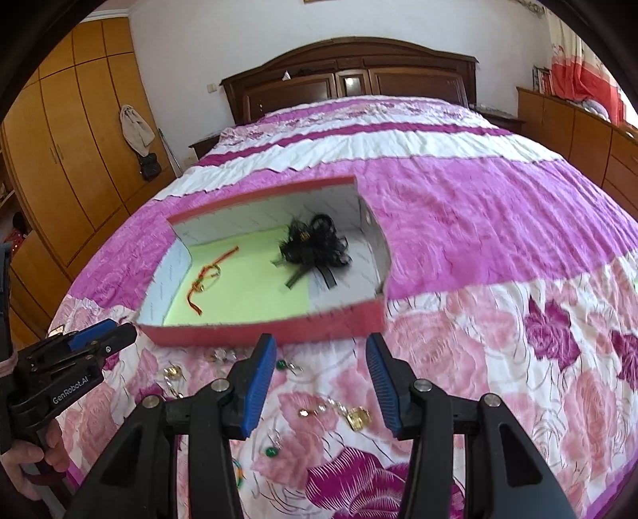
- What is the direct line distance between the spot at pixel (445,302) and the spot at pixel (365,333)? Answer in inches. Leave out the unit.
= 3.4
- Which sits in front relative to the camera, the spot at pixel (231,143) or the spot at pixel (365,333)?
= spot at pixel (365,333)
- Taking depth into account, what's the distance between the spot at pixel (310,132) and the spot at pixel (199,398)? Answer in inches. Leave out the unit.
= 40.6
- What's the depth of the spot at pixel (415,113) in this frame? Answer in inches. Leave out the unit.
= 37.3
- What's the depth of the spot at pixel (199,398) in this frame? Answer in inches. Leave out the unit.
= 2.6
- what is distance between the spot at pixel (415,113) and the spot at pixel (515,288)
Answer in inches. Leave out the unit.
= 44.7
